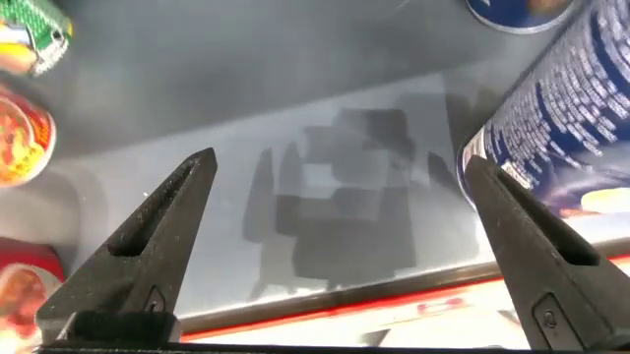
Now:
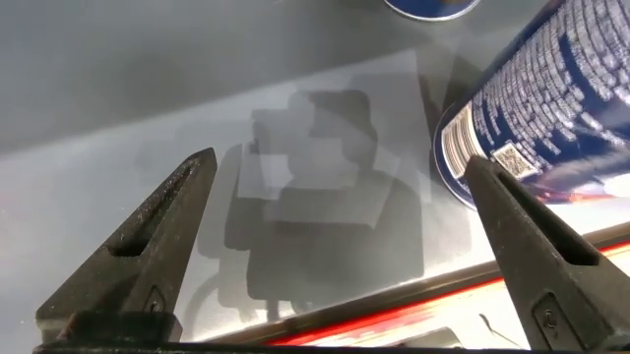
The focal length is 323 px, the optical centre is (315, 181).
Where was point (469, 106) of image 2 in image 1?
[482, 130]
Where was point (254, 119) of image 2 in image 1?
[303, 133]
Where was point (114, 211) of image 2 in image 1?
hidden
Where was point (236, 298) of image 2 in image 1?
[281, 275]
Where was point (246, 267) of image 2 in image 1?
[292, 251]
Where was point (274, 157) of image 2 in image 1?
[320, 163]
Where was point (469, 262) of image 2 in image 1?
[480, 263]
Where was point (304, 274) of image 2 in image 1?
[338, 260]
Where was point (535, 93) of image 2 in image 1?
[522, 124]
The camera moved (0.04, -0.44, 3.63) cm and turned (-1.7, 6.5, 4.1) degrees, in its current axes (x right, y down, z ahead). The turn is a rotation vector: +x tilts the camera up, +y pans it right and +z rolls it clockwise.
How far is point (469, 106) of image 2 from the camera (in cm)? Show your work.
In image 1: (482, 130)
Lens distortion: small
Corrected for the turn = (482, 130) rotated by (1.7, -6.5, -4.1) degrees = (435, 113)
Disparity in x = 435 − 469 = -34 px
Pixels from centre = 435 − 315 = 120 px
Depth = (focal length × move right − pixels from centre × move ahead) ÷ disparity = (323 × 0.04 − 120 × 3.63) ÷ (-34) = (12.92 − 435.6) ÷ (-34) = -422.68 ÷ (-34) = 12.4 cm
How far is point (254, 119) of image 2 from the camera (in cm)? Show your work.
In image 1: (303, 133)
Lens distortion: small
Corrected for the turn = (303, 133) rotated by (1.7, -6.5, -4.1) degrees = (262, 125)
Disparity in x = 262 − 254 = 8 px, too small to triangulate
Estimated depth ≈ 17.3 cm
